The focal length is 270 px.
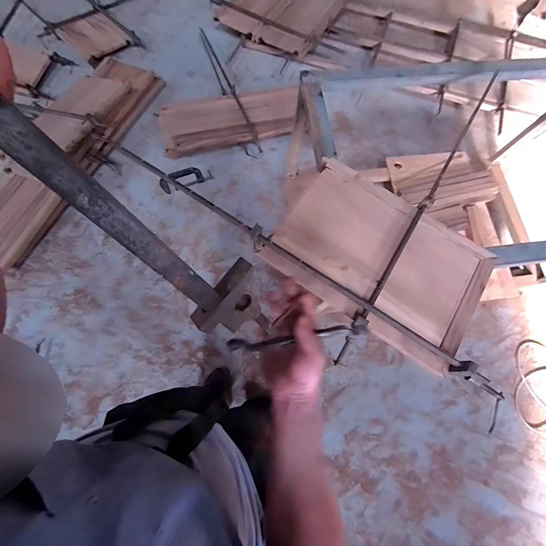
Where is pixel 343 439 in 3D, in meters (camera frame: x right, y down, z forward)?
(0.315, 0.745, 1.194)

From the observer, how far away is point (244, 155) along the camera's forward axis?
153.7cm

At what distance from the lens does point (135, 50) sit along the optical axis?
1.732m

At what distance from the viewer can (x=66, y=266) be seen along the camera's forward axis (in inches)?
51.64

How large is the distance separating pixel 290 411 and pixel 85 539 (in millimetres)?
221

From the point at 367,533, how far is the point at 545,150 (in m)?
2.346

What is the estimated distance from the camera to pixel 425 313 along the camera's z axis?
0.622 metres

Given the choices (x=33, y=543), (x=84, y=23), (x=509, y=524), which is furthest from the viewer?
(x=84, y=23)

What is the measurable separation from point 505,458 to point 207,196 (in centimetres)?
189.9

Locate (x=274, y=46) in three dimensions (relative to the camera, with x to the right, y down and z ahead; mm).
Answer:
(7, -1464, 1722)

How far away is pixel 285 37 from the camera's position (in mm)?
1707

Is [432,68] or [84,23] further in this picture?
[84,23]

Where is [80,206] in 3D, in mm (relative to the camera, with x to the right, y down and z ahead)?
(-121, -42, 169)

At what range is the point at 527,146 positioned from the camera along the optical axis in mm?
1732

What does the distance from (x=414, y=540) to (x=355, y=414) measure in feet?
1.671

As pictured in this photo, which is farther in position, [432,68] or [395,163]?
[395,163]

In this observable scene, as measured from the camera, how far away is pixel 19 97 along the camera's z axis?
1.266m

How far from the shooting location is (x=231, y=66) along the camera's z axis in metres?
1.701

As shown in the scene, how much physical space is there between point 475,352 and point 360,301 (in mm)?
1103

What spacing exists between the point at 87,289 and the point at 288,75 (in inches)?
67.86

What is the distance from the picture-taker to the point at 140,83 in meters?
1.439

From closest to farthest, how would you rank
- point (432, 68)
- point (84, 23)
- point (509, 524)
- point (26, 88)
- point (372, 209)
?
point (372, 209)
point (432, 68)
point (509, 524)
point (26, 88)
point (84, 23)

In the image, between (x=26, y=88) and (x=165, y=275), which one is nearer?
(x=165, y=275)
